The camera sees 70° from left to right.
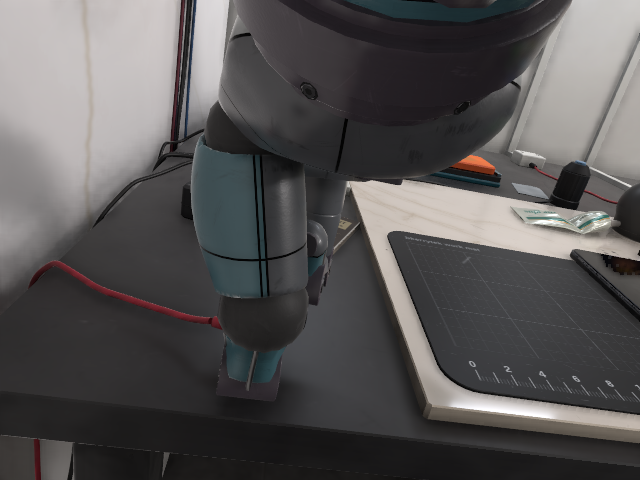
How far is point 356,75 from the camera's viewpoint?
7.6cm

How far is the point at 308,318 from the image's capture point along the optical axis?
27.4 cm

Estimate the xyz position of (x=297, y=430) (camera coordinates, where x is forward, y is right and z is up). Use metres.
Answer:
(0.199, -0.010, -0.083)

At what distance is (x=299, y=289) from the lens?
0.15m

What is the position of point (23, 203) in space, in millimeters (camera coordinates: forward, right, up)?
(261, -168, 21)

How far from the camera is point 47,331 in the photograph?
221 millimetres

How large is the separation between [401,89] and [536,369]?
22.6cm

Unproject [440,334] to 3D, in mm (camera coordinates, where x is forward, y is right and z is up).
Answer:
(266, 70, -55)

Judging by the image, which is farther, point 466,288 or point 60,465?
point 60,465

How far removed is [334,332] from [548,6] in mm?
213

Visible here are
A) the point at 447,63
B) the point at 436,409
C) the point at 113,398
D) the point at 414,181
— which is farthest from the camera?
the point at 414,181

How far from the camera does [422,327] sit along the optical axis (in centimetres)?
27.3

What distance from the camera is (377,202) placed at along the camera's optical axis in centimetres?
47.7

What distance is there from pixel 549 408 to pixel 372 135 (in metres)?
0.20

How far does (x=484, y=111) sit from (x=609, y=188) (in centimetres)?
91.5

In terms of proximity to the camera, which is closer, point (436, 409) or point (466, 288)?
point (436, 409)

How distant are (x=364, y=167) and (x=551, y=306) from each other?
276 mm

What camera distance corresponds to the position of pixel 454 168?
26.47 inches

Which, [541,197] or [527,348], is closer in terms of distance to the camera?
[527,348]

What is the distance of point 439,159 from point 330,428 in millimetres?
142

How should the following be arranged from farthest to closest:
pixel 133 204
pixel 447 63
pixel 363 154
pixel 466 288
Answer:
pixel 133 204
pixel 466 288
pixel 363 154
pixel 447 63

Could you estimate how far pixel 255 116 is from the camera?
109 mm

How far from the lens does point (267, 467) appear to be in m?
1.04
